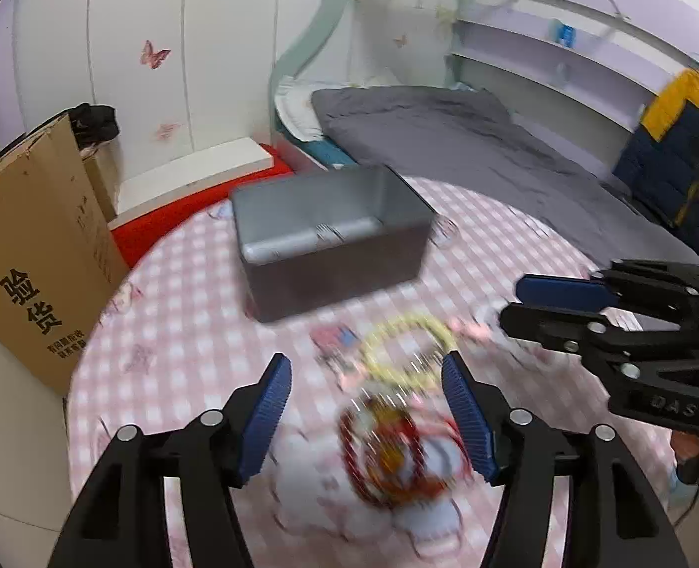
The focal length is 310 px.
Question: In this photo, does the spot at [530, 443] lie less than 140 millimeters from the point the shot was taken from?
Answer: Yes.

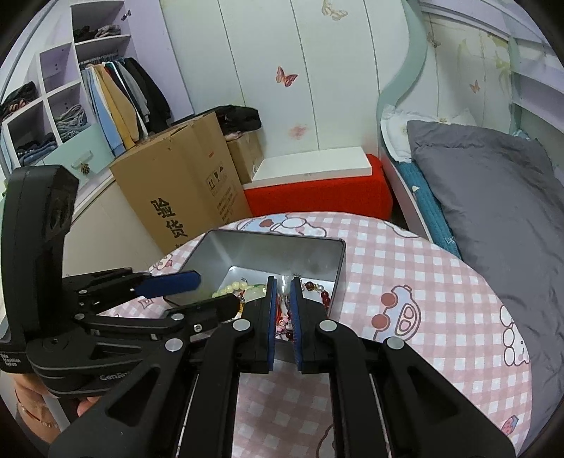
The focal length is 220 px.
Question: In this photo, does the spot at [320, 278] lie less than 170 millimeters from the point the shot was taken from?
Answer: No.

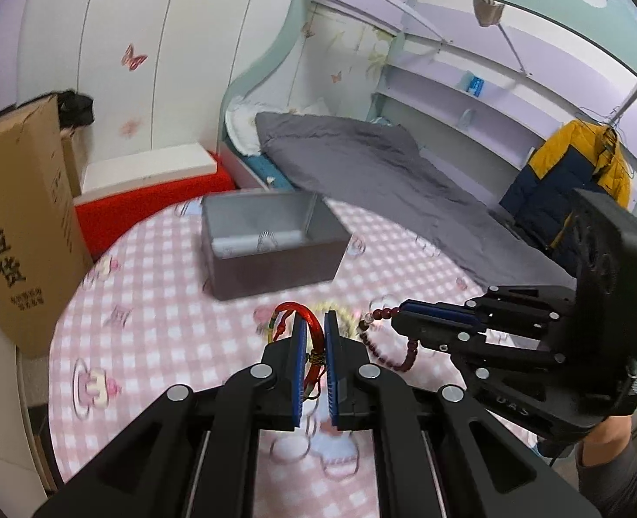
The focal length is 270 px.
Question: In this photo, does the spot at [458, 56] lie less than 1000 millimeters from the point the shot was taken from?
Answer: No.

